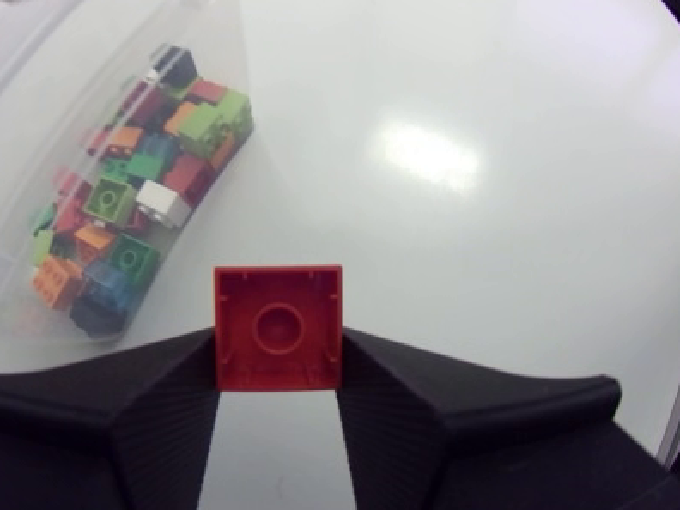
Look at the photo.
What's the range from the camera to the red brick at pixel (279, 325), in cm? 9.9 centimeters, roughly.
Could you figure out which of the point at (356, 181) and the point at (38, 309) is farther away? The point at (356, 181) is farther.
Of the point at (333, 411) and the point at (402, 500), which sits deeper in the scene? I'd go with the point at (333, 411).
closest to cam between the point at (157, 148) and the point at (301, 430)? That's the point at (157, 148).
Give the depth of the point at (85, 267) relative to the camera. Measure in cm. About 18.6 centimeters from the camera.
